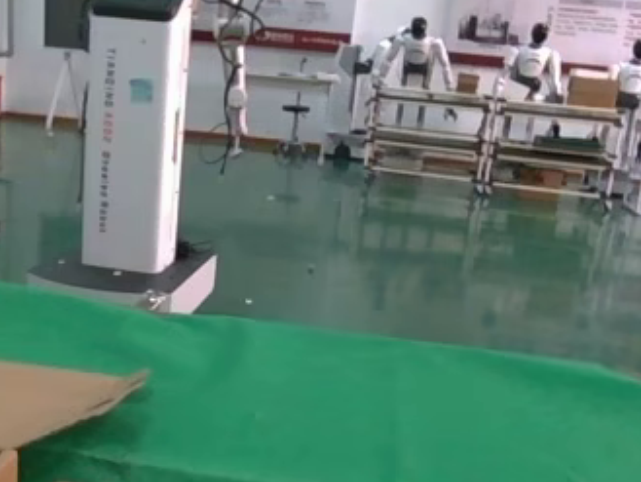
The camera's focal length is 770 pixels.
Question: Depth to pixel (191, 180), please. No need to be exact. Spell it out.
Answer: nineteen feet

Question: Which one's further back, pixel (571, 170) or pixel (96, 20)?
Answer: pixel (571, 170)

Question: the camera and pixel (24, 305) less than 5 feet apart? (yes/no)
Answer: yes

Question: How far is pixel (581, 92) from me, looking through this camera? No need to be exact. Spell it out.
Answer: twenty-one feet

